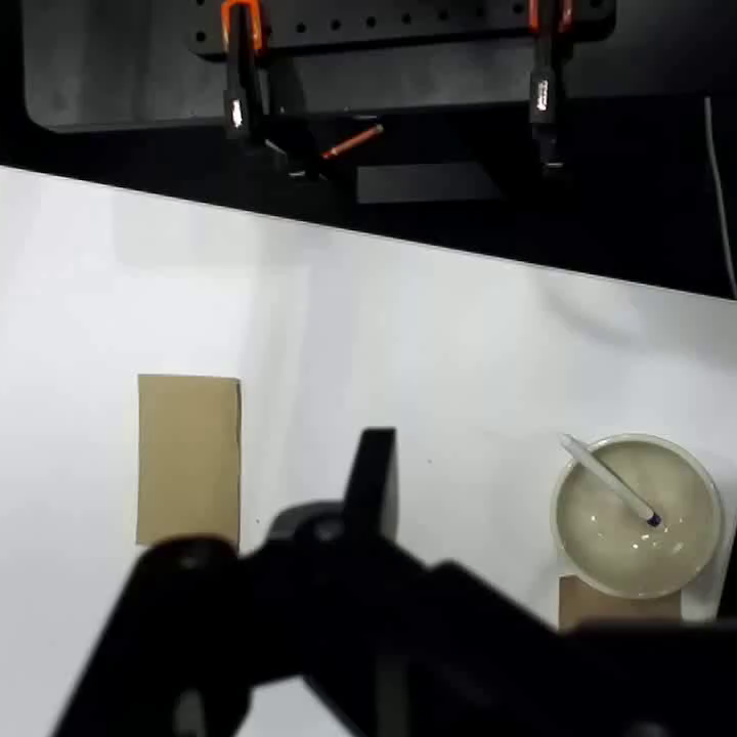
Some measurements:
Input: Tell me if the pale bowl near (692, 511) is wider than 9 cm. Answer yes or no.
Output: yes
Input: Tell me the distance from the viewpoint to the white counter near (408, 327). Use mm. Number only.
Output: 667
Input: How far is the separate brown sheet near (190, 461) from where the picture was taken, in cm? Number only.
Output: 70.0
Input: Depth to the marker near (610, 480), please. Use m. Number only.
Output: 0.620
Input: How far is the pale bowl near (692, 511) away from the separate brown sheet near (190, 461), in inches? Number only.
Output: 17.7
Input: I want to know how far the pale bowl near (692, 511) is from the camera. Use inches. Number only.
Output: 24.1
